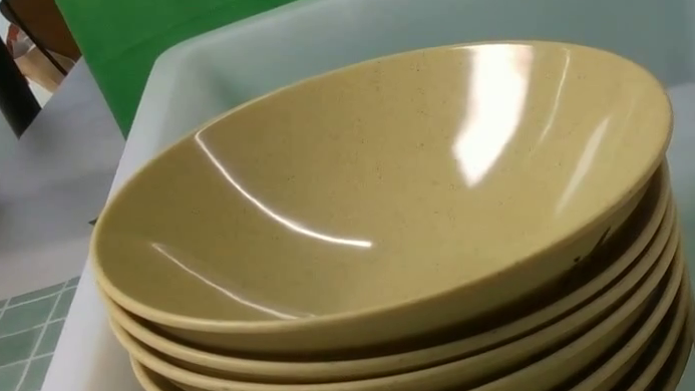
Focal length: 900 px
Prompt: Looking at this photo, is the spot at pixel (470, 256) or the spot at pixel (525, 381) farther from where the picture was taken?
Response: The spot at pixel (470, 256).

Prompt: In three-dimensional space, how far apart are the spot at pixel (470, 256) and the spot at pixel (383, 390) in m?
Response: 0.145 meters.

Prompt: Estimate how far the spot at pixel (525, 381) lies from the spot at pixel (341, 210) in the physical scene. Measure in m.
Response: 0.178 meters.

